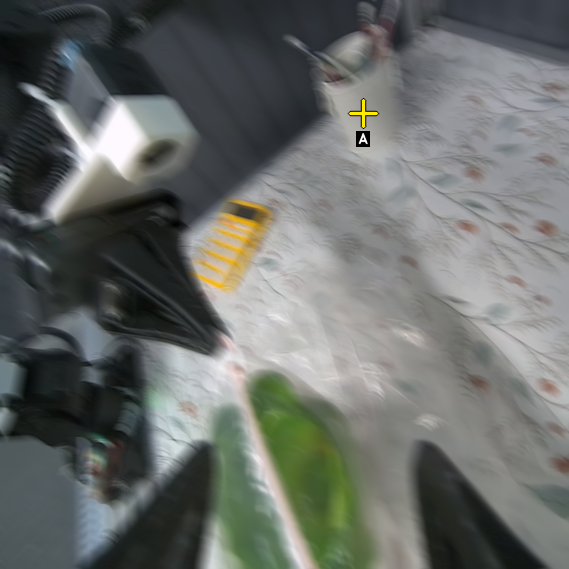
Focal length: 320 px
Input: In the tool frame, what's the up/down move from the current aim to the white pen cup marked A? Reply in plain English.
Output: Viewed through the wrist-mounted camera, the white pen cup marked A is displaced vertically from the gripper's boresight by 8.3 cm up.
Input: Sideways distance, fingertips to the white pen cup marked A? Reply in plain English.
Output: The side-to-side move that centers the gripper on the white pen cup marked A is 5.7 cm to the right.
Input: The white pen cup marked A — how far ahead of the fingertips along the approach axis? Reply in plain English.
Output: The forward distance from the fingertips along the tool axis to the white pen cup marked A is 41.1 cm.
